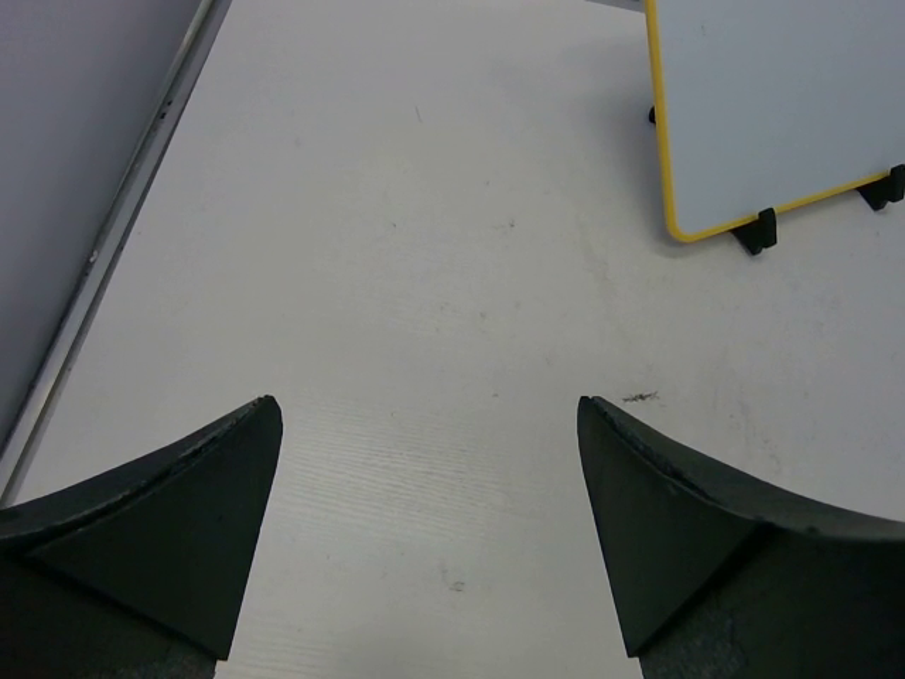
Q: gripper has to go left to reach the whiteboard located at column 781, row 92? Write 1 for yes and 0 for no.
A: 0
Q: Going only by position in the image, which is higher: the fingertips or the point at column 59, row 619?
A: the fingertips
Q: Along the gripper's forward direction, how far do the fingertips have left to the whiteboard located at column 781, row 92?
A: roughly 34.5 centimetres
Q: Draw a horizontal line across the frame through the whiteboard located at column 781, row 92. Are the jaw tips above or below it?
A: below
